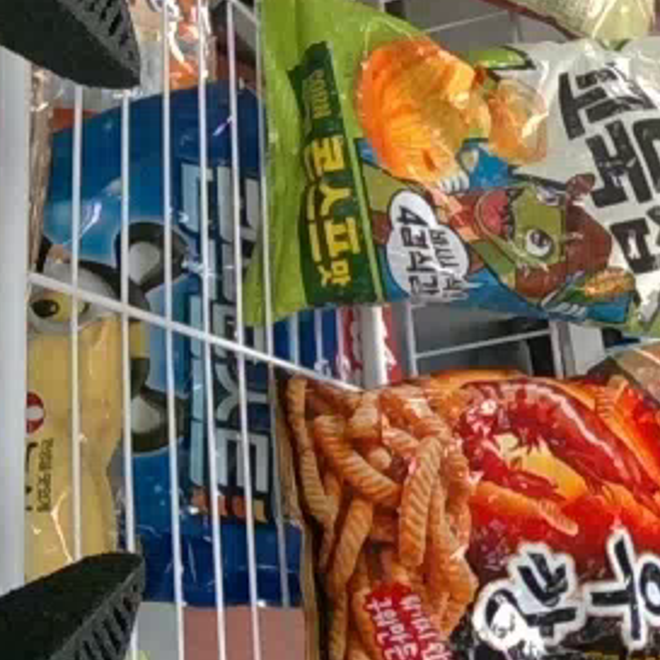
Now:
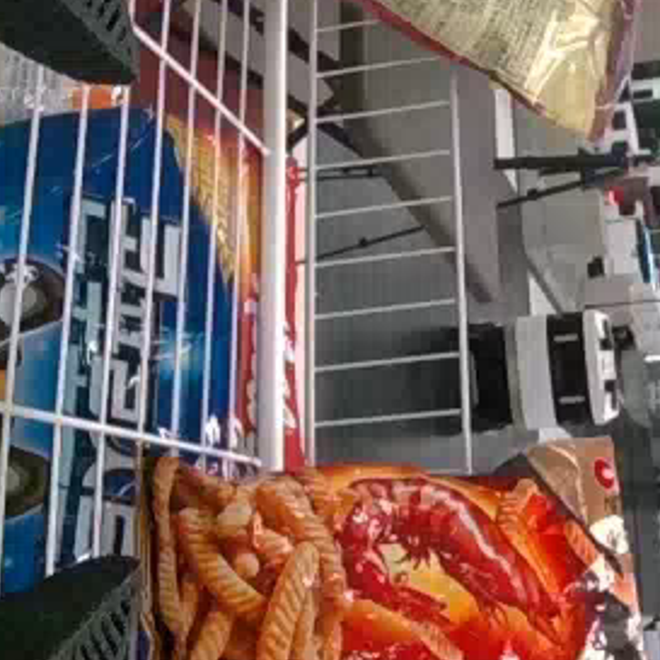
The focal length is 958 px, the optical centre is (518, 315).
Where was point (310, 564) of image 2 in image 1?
[435, 455]
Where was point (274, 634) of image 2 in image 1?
[411, 515]
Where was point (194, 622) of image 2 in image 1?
[340, 510]
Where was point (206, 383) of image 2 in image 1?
[317, 326]
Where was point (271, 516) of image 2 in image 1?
[396, 416]
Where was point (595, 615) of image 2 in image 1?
out of view
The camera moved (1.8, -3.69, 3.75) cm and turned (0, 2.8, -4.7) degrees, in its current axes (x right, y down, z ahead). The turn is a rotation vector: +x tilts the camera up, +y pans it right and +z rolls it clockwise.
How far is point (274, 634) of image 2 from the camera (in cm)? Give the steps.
Same point in image 1: (411, 515)
Lens distortion: small
Corrected for the turn = (411, 515) rotated by (0, -2.8, 4.7) degrees = (347, 505)
Shift in y = 505 - 634 = -129 px
Pixels from centre = 505 - 315 = 190 px
Depth = (focal length · move down - pixels from centre · move ahead) / shift = (958 · (-3.69) - 190 · 3.75) / (-129) = (-3535.02 - 712.5) / (-129) = -4247.52 / (-129) = 32.9 cm
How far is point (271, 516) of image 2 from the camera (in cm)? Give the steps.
Same point in image 1: (396, 416)
Lens distortion: small
Corrected for the turn = (396, 416) rotated by (0, -2.8, 4.7) degrees = (340, 404)
Shift in y = 404 - 516 = -112 px
Pixels from centre = 404 - 315 = 89 px
Depth = (focal length · move down - pixels from centre · move ahead) / shift = (958 · (-3.69) - 89 · 3.75) / (-112) = (-3535.02 - 333.75) / (-112) = -3868.77 / (-112) = 34.5 cm
